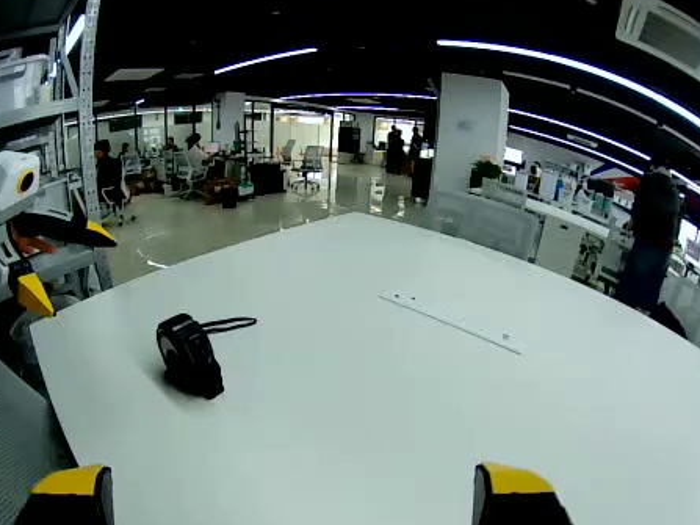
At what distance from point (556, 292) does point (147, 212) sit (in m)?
4.944

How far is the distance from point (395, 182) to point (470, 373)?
561.9 cm

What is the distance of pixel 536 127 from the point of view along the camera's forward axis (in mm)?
5321

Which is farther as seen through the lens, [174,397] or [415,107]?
[415,107]

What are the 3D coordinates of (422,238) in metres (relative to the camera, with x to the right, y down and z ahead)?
(0.238, -0.081, 1.076)

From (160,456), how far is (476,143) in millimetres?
5723

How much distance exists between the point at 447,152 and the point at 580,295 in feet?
16.523

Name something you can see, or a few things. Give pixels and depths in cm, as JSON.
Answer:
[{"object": "tape measure", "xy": [191, 354], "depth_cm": 33.3}]

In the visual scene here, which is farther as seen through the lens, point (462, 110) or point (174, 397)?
point (462, 110)

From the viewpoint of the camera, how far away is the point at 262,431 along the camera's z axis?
0.314m

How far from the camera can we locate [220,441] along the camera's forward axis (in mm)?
291

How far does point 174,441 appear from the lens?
278 millimetres

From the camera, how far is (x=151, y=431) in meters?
0.281

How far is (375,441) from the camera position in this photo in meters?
0.322

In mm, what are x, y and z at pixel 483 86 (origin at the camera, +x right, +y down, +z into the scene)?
(2329, -3008, 4733)

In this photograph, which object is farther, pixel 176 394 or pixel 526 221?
pixel 526 221

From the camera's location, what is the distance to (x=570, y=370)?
1.558 feet

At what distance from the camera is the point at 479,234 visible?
1.148 meters
